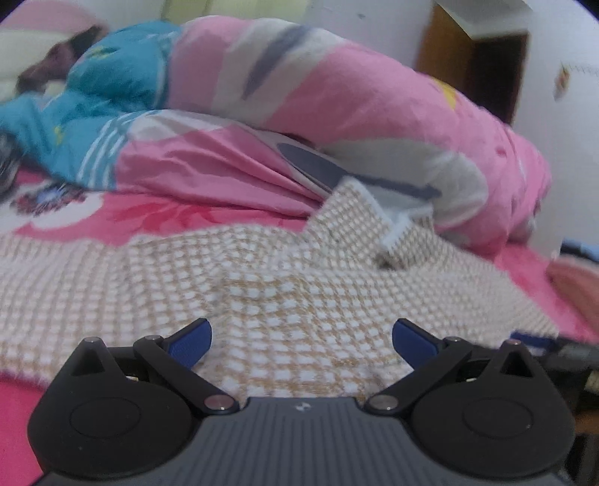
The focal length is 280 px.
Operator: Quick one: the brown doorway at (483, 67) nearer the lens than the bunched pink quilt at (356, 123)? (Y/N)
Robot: N
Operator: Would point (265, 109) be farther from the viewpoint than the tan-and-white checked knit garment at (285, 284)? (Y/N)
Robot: Y
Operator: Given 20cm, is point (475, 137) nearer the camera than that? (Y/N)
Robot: N
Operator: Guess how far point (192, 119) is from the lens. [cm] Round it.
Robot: approximately 37cm
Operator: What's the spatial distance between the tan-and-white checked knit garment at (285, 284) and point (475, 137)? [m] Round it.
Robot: approximately 0.43m
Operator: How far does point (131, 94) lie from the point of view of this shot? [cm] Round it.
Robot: approximately 47cm
